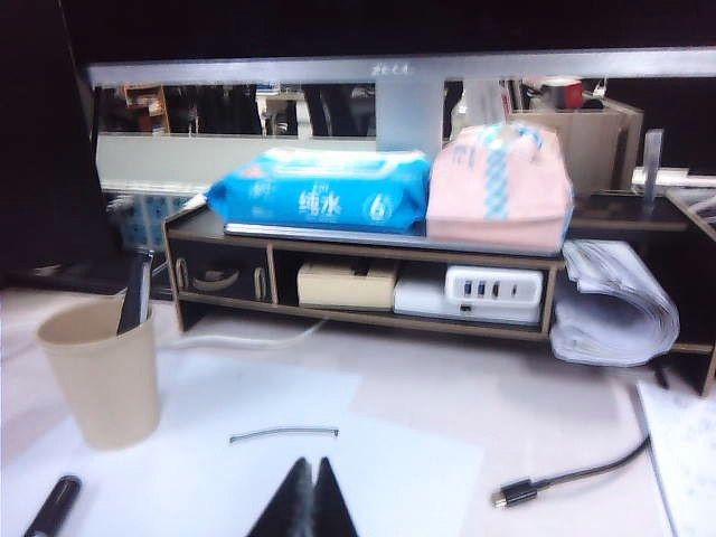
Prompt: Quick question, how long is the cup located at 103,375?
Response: ~110 millimeters.

